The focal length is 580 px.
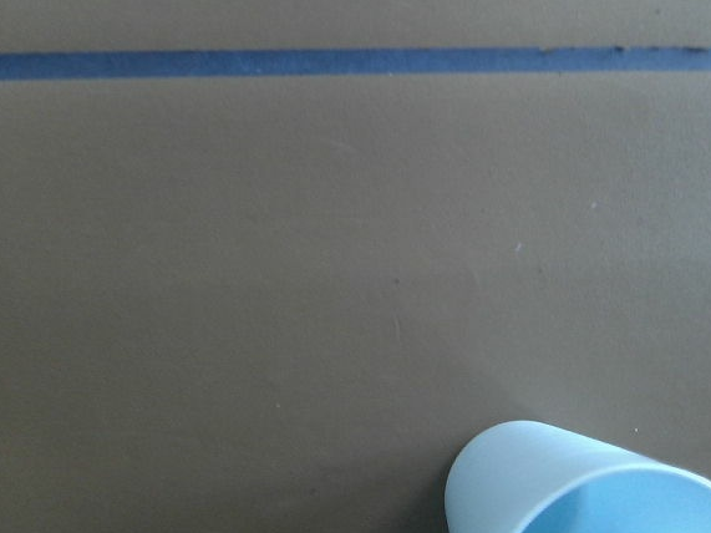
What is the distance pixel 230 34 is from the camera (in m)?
0.22

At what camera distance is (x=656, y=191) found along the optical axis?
22.6 cm

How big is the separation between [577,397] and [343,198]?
0.390ft

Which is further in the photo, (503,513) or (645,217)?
(645,217)

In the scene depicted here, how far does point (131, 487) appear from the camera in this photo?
20.9cm

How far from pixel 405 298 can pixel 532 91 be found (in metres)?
0.09

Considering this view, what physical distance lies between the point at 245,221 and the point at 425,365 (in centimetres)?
8.6

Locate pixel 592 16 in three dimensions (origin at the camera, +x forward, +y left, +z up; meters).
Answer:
(0.226, -0.093, 0.098)

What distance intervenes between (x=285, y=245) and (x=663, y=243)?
14.8 centimetres

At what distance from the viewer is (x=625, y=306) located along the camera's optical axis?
0.22 m

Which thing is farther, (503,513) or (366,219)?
(366,219)

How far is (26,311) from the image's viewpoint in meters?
0.21

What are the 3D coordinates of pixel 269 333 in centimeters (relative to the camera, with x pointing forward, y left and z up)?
(21.5, 3.2, -2.5)

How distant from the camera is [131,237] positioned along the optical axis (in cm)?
21.2

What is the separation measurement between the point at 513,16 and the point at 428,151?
0.06 metres

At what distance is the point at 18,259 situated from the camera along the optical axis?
210mm

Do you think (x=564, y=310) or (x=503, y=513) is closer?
(x=503, y=513)

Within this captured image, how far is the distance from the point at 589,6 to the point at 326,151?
0.12m

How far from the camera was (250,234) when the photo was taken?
21.5 centimetres

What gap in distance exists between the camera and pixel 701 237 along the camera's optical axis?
8.93 inches

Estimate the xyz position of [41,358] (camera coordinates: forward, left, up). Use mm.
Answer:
(209, 112, -33)
